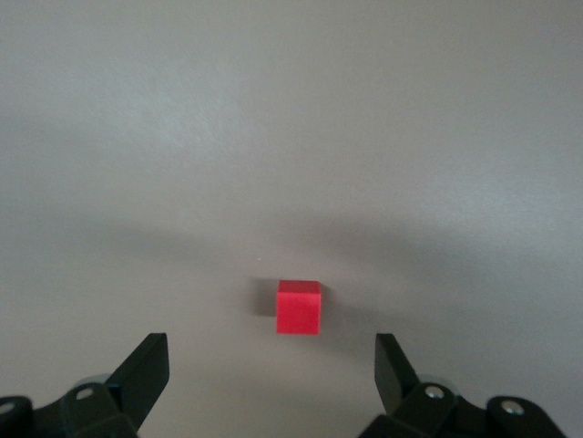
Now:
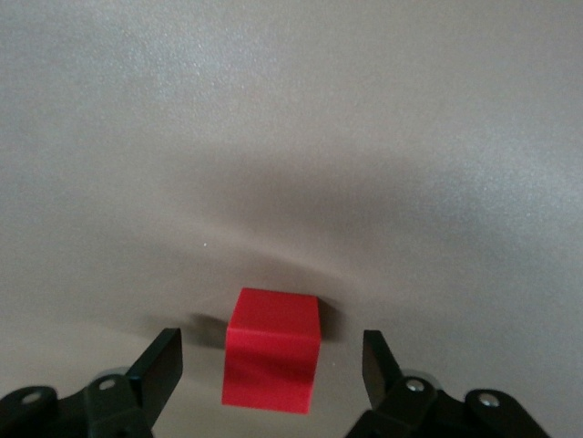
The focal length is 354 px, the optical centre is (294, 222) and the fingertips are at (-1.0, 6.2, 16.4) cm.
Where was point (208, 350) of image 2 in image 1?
[260, 308]
